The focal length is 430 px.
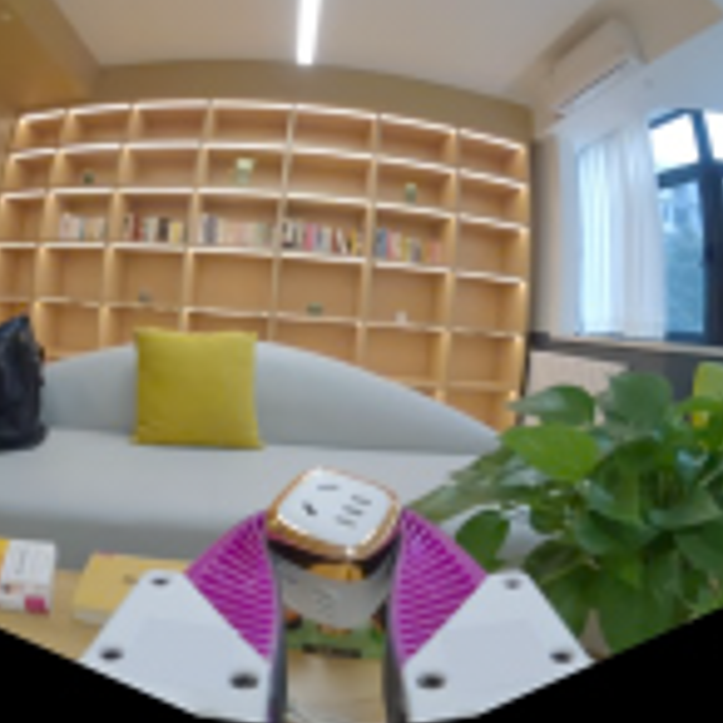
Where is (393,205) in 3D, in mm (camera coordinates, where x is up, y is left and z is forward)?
(1013, -219, 2697)

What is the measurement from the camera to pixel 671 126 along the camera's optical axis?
201.7cm

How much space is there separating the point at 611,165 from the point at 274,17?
2393mm

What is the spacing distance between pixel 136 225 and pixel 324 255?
4.252 feet

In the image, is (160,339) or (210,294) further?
(210,294)

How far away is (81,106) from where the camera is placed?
207.9 centimetres

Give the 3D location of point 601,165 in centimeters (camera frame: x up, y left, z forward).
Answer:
(137.3, -175.7, 253.1)

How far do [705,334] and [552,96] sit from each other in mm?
1809

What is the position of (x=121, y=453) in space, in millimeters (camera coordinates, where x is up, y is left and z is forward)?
(-261, 656, 1046)

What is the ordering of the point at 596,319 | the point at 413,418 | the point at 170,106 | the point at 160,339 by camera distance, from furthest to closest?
the point at 596,319 → the point at 170,106 → the point at 413,418 → the point at 160,339

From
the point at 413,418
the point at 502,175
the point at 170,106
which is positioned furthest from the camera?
the point at 502,175

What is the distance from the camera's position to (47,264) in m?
2.259

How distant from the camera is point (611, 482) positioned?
324 mm

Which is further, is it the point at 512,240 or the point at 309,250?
the point at 512,240

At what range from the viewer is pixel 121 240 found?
2432 millimetres

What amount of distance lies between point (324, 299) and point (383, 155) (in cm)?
103.3

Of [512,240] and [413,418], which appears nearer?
[413,418]

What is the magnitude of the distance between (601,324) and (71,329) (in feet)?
11.929

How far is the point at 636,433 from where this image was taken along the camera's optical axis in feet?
1.129

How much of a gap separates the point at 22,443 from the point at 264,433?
759 mm

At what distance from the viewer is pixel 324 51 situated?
2.220 metres

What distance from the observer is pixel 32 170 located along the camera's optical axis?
2.224 meters

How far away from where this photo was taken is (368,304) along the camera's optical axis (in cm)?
277.3
